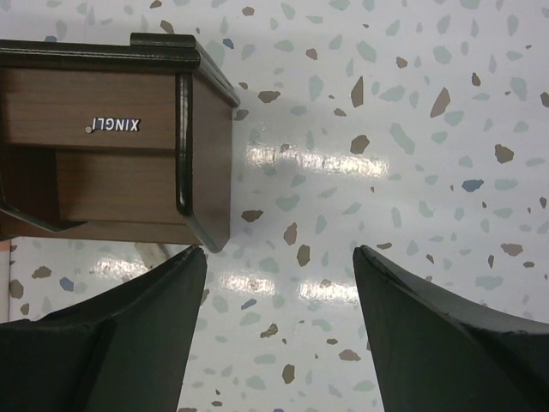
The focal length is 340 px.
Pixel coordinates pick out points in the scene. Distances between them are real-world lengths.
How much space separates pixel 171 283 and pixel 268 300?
225 millimetres

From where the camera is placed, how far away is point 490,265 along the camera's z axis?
0.32 meters

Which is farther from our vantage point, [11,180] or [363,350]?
[363,350]

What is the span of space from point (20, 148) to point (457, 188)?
331 mm

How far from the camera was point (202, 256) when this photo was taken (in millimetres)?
147

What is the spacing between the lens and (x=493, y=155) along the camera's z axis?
0.30 meters

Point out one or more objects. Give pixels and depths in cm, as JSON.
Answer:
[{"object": "glossy speckled table", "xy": [412, 95], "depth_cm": 29.8}]

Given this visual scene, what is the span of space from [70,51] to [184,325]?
5.49 inches

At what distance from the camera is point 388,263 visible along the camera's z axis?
117mm

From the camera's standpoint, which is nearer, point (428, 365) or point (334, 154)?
point (428, 365)

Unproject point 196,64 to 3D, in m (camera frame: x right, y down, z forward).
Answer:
(-0.040, -0.070, 0.160)

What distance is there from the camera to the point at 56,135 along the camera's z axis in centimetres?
17.6

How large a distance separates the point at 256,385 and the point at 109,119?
0.28m

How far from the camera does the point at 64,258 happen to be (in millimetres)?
317

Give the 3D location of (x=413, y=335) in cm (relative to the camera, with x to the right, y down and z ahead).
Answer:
(3.3, 3.1, 8.3)

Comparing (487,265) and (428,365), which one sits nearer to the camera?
(428,365)

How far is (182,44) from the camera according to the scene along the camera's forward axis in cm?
16.0

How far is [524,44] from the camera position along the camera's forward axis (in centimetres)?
29.2
